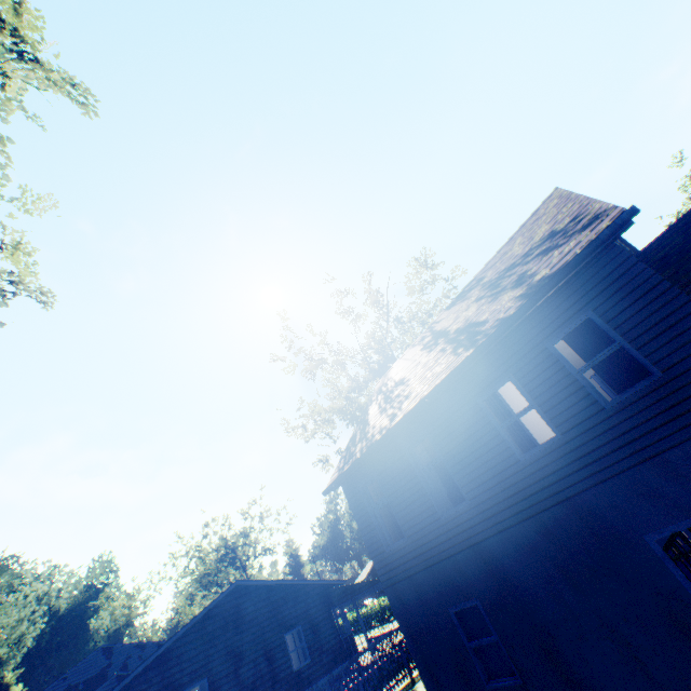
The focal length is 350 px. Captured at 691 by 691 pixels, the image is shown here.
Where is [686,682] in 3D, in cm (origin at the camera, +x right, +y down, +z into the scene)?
(538, 533, 545)

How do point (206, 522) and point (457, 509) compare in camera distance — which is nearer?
point (457, 509)

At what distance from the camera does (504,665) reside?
1044 cm

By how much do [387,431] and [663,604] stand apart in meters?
6.28

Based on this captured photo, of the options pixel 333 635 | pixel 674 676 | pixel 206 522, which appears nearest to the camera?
pixel 674 676

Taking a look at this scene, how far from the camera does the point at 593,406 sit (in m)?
6.55

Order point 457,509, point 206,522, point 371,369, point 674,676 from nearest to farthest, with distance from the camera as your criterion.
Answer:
point 674,676 → point 457,509 → point 371,369 → point 206,522

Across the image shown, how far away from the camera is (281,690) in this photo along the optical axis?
16625 millimetres

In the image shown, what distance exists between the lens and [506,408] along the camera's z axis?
8.17 m

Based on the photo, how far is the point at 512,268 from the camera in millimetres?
10000

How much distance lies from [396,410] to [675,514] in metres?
6.36

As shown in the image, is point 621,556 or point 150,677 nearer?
point 621,556

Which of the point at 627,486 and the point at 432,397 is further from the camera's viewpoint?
the point at 432,397

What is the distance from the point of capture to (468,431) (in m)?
8.48

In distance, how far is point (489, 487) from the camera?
315 inches

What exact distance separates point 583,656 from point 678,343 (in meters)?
6.02

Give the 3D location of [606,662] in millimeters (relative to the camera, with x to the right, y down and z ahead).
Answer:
(4699, 5711, 6227)

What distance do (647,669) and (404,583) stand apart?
5372mm

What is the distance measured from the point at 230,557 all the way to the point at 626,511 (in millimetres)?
59630

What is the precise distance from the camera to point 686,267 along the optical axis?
26.3ft

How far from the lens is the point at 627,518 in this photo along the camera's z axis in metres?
6.09

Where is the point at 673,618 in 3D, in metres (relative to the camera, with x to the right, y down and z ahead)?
(5.31, 4.42, 5.60)

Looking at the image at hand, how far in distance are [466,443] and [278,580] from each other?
16.5 metres
